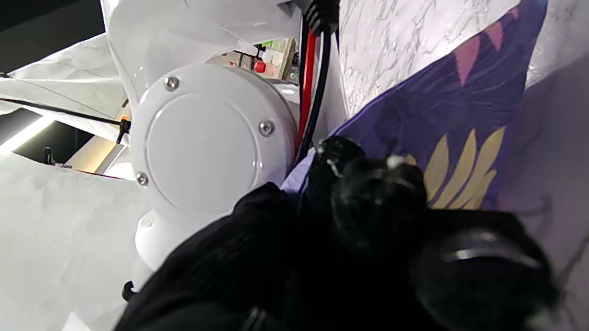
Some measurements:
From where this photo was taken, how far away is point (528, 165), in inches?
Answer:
7.2 in
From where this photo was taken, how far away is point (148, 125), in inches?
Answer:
5.9 in
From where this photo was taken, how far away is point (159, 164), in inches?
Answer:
6.0 in
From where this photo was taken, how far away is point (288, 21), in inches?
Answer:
6.3 in
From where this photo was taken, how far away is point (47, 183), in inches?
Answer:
29.7 in
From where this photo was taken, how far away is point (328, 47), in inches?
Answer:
4.8 in
